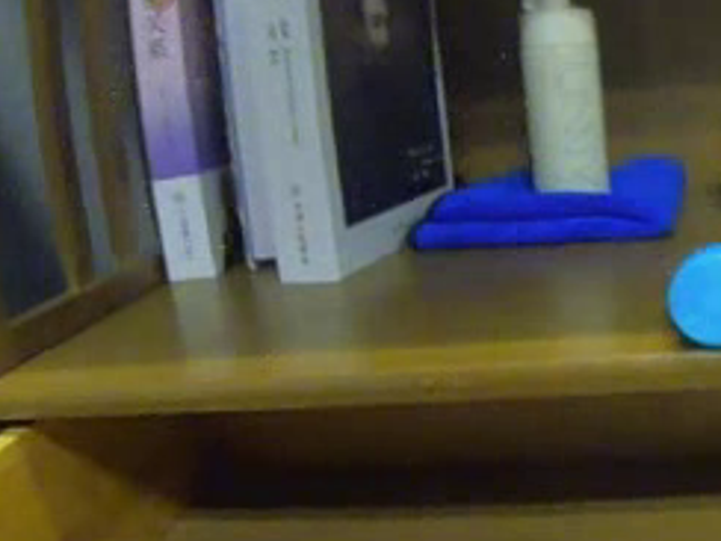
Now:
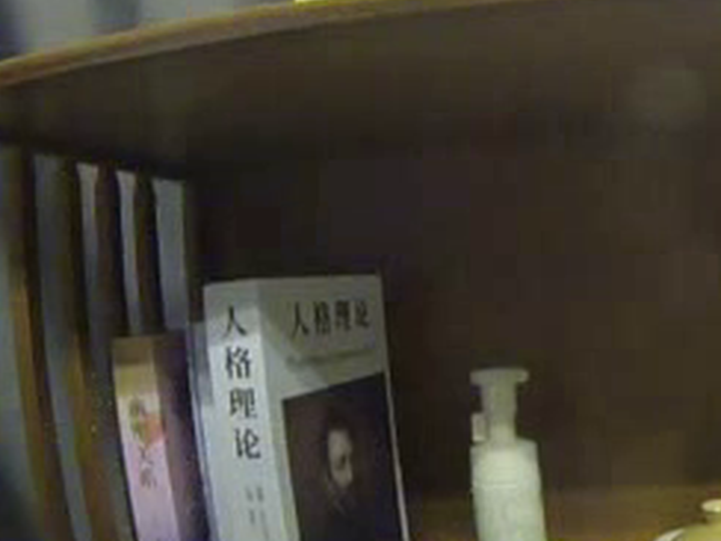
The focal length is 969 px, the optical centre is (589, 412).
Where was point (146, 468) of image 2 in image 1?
[156, 39]
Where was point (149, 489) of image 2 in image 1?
[158, 61]
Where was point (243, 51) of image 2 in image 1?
out of view
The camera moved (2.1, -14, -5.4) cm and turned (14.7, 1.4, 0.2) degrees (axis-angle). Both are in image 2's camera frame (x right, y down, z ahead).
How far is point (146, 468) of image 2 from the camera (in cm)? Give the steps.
Match in image 1: (156, 39)
Lens distortion: too large to triangulate
Depth ~ 52.8 cm
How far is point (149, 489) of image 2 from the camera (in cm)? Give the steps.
Match in image 1: (158, 61)
Lens distortion: too large to triangulate
Depth ~ 53.0 cm
